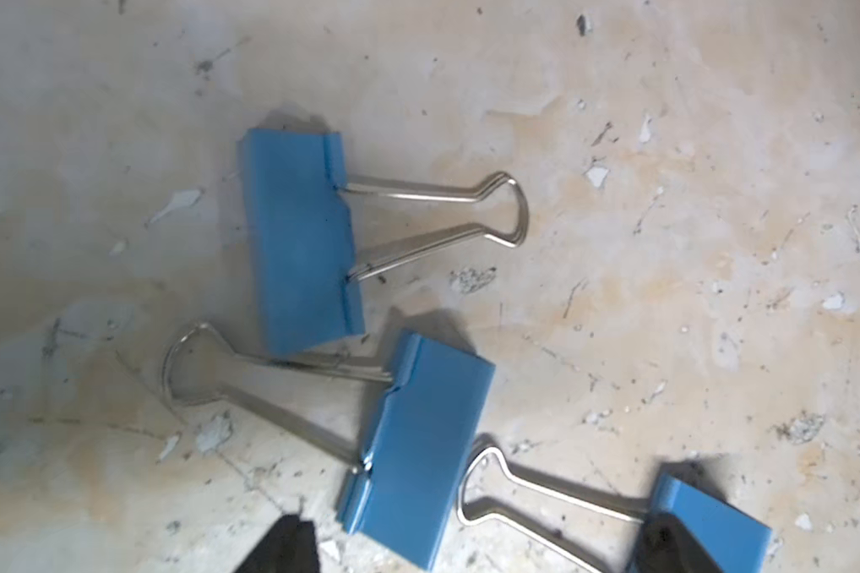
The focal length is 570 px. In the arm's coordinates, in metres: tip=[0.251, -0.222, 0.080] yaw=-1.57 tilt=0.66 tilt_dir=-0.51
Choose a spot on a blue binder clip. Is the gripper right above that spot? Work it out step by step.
Blue binder clip: pixel (296, 179)
Going straight down, the gripper lands at: (412, 446)
Gap right in the image: about -0.030 m
Gap up in the image: about 0.064 m
Image right, in the arm's axes = (cos(yaw), sin(yaw)) = (cos(-1.57), sin(-1.57)) = (0.001, -1.000)
Image up, in the arm's axes = (-sin(yaw), cos(yaw)) = (1.000, 0.001)
Move = gap right * image right + gap up * image up = -0.030 * (0.001, -1.000) + 0.064 * (1.000, 0.001) = (0.064, 0.030) m
Goal = tip + move = (0.251, -0.222) + (0.064, 0.030) = (0.315, -0.192) m
Length of the move = sqrt(0.064^2 + 0.030^2) = 0.071 m
Lined up (within 0.02 m)? 0.071 >= 0.02, so no
